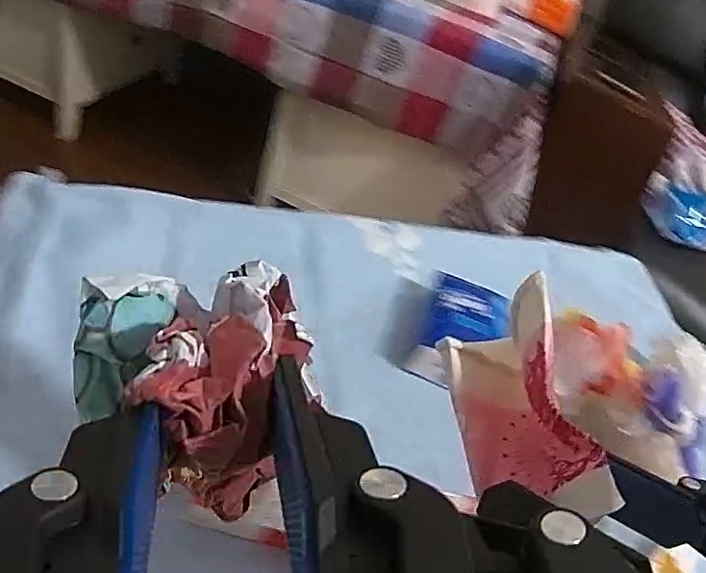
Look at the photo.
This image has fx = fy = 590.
Input: What's the z-distance of pixel (88,429) from the camera in cm? No need to be exact.
Output: 9 cm
Input: is pixel (108,384) nearer to camera compared to pixel (37,485)
(yes/no)
Output: no
Input: How far off is pixel (530,367) from whoever took this picture in cm? No need to be exact.
Output: 17 cm
Input: distance from camera to pixel (637,25) in cm? No need to be exact.
Output: 110 cm
Input: If I drew a straight line from pixel (637,25) to pixel (88,429), how long would it be in cm? No need to be exact.
Output: 135 cm
